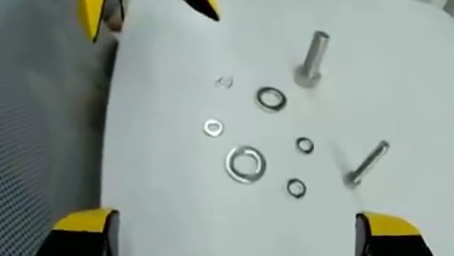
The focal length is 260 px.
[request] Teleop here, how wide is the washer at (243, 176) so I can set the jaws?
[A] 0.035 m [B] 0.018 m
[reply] A
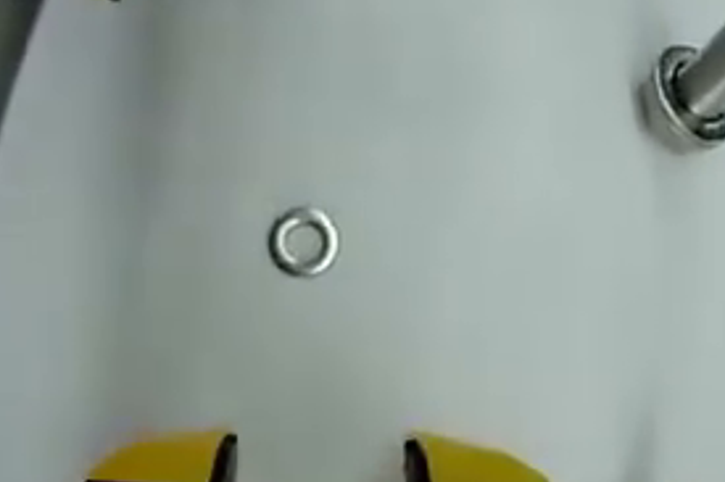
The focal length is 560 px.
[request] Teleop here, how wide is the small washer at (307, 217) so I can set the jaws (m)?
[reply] 0.019 m.
